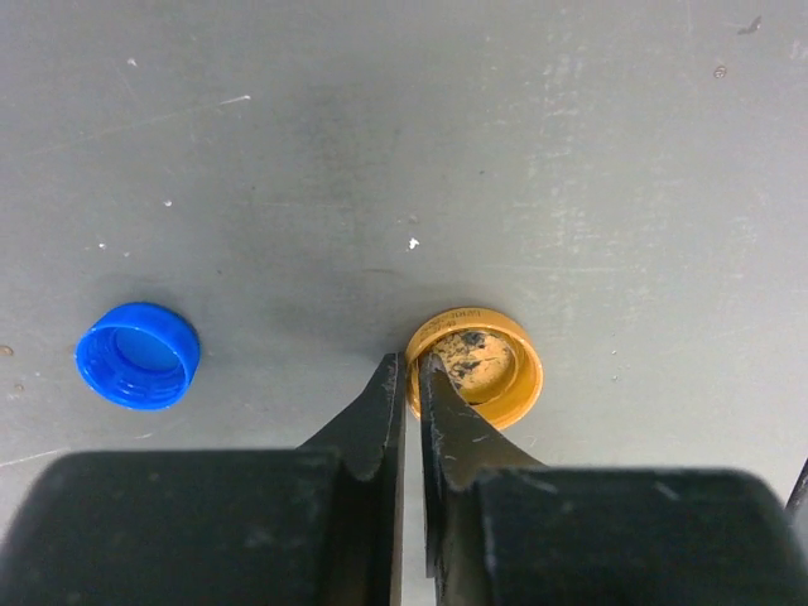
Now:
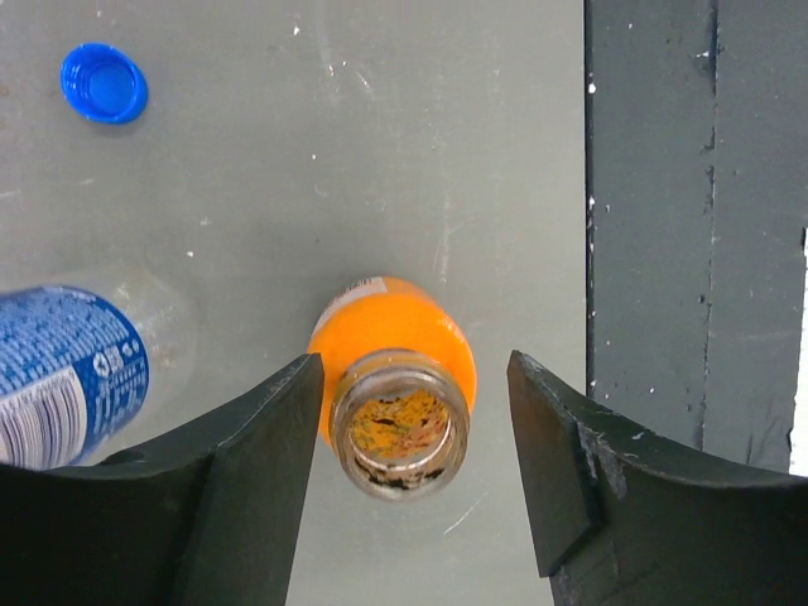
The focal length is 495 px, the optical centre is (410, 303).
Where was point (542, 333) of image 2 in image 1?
hidden
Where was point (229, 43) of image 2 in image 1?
[307, 269]
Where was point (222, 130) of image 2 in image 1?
[311, 376]
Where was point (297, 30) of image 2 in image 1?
[416, 242]
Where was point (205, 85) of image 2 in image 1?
[278, 325]
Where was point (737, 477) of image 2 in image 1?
on the gripper
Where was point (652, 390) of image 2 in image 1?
out of view
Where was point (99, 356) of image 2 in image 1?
out of view
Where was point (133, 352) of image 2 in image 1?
out of view
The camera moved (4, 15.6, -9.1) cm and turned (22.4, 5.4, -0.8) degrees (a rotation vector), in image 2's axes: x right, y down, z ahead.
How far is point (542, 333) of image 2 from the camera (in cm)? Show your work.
Match in image 1: hidden, so can't triangulate
Depth by eye ≈ 25.1 cm
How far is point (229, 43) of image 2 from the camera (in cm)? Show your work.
Match in image 1: (307, 269)
Lens distortion: small
With the camera's turn undone = (307, 269) rotated by (-22.4, -5.4, 0.8) degrees = (249, 468)
Disparity in y = 468 - 43 = 425 px
Pixels from centre = 468 - 303 = 165 px
Depth = (focal length × move down - pixels from centre × move ahead) / disparity = (495 × 15.6 - 165 × (-9.1)) / 425 = (7722 - (-1501.5)) / 425 = 9223.5 / 425 = 21.7 cm
